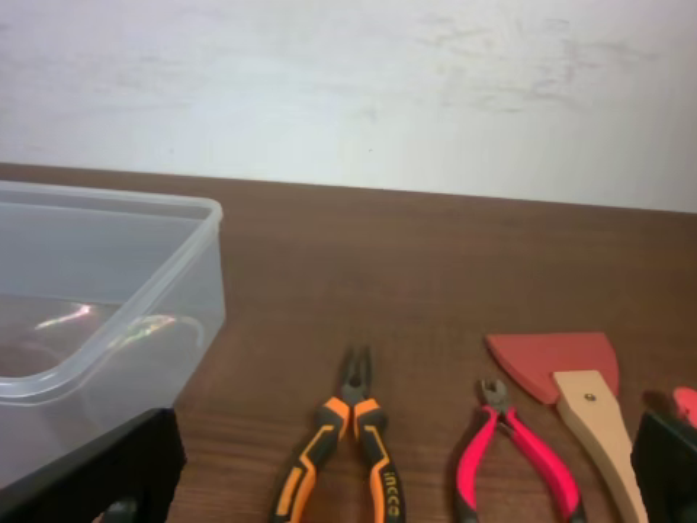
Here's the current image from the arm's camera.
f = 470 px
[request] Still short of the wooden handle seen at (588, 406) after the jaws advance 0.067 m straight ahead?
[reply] Yes
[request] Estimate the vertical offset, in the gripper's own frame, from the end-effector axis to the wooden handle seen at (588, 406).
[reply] Down 0.140 m
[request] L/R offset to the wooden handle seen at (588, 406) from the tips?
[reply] Right 0.119 m
